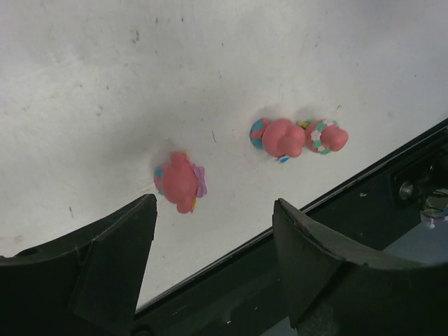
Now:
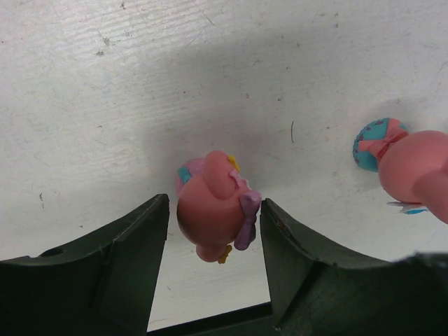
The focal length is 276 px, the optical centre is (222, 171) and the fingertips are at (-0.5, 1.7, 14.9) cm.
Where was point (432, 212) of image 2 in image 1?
[290, 156]
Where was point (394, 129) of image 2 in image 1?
[265, 122]
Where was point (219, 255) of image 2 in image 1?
[190, 206]
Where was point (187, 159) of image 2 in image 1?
[158, 164]
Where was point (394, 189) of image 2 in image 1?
[271, 151]
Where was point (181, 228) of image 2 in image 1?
[165, 197]
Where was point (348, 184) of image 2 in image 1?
[254, 160]
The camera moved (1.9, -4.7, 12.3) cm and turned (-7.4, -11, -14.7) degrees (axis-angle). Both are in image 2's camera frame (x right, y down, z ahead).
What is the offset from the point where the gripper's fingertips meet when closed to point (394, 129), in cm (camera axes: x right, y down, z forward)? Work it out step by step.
In image 1: (265, 122)
Lens distortion: small
With the camera's turn undone = (265, 122) rotated by (7.4, 11, 14.7) degrees = (340, 102)
Parallax in x = 340 - 394 = -54 px
Pixels from centre = 340 - 222 = 118 px
Depth = (focal length * move right - pixels from centre * move ahead) / parallax = (276 * 1.9 - 118 * 12.3) / (-54) = (524.4 - 1451.4) / (-54) = -927 / (-54) = 17.2 cm
Right of the camera = (x - centre x) * depth / focal length = (394 - 222) * 17.2 / 276 = 10.7 cm
Down from the camera = (y - centre y) * depth / focal length = (129 - 171) * 17.2 / 276 = -2.6 cm
From the fingertips = (right, down, depth) - fingertips = (10.7, -2.6, 17.2) - (-0.5, 1.7, 14.9) = (11.2, -4.3, 2.3) cm
Between the fingers? no
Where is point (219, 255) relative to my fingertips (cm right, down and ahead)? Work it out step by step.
In image 1: (190, 206)
Lens distortion: small
With the camera's turn undone = (190, 206) rotated by (7.4, 11, 14.7) degrees = (240, 168)
Parallax in y = 168 - 255 = -87 px
Pixels from centre = 168 - 171 = -3 px
Depth = (focal length * move down - pixels from centre * move ahead) / parallax = (276 * (-4.7) - (-3) * 12.3) / (-87) = (-1297.2 - (-36.9)) / (-87) = -1260.3 / (-87) = 14.5 cm
Right of the camera = (x - centre x) * depth / focal length = (219 - 222) * 14.5 / 276 = -0.2 cm
Down from the camera = (y - centre y) * depth / focal length = (255 - 171) * 14.5 / 276 = 4.4 cm
From the fingertips = (right, down, depth) - fingertips = (-0.2, 4.4, 14.5) - (-0.5, 1.7, 14.9) = (0.3, 2.7, -0.4) cm
Between the fingers? maybe
